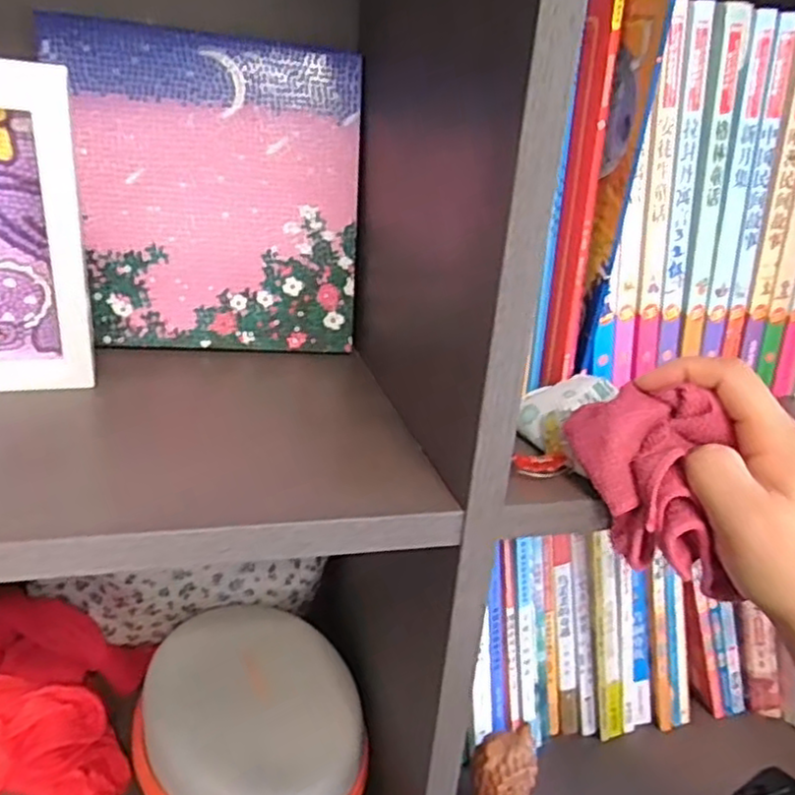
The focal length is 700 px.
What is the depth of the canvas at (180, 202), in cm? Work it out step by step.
Edges: (198, 33), (198, 349)
True size ≈ 20.6 cm
Size in pixels = 349 − 33 = 316 px
Distance = focal length × true size / size in pixels = 700 × 20.6 / 316 = 45.6 cm
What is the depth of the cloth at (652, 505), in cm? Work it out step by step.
Edges: (705, 389), (707, 596)
True size ≈ 9.7 cm
Size in pixels = √((707 − 705)² + (596 − 389)²) = 207 px
Distance = focal length × true size / size in pixels = 700 × 9.7 / 207 = 32.8 cm
